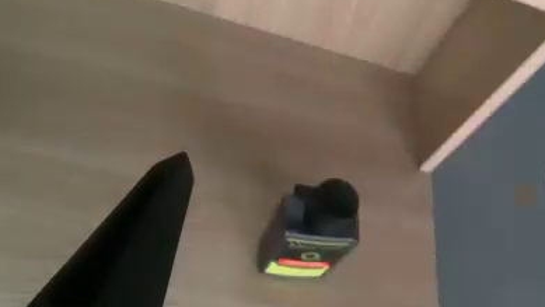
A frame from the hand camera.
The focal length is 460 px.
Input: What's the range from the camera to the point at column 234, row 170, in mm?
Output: Around 483 millimeters.
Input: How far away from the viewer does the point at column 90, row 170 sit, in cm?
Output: Around 44.4 centimeters.
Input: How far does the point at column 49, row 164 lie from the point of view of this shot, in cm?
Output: Around 43.8 centimeters.
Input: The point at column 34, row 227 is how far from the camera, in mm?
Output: Around 405 millimeters.
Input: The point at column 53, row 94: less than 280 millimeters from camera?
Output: No.
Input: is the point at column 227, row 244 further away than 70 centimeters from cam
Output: No.
